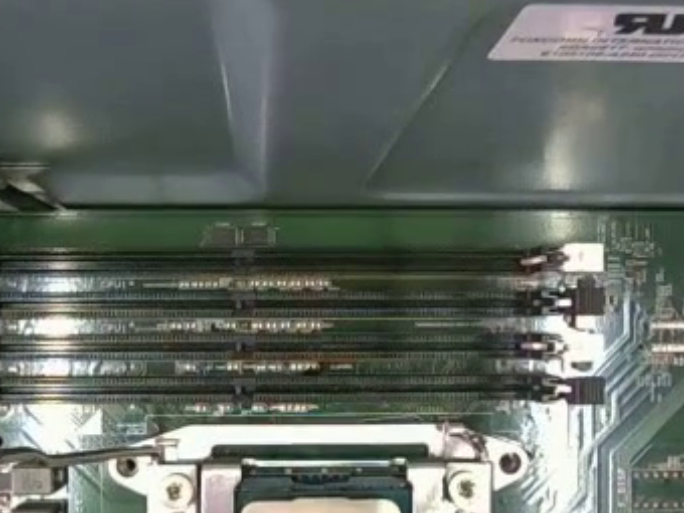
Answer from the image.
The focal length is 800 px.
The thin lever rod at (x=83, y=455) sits 186 millimeters from the camera.
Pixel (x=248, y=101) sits 118 millimeters from the camera.
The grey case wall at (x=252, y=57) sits 100 millimeters from the camera.
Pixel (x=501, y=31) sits 91 millimeters from the camera.
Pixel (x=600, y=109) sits 122 millimeters from the camera.
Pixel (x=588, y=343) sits 184 millimeters from the camera.
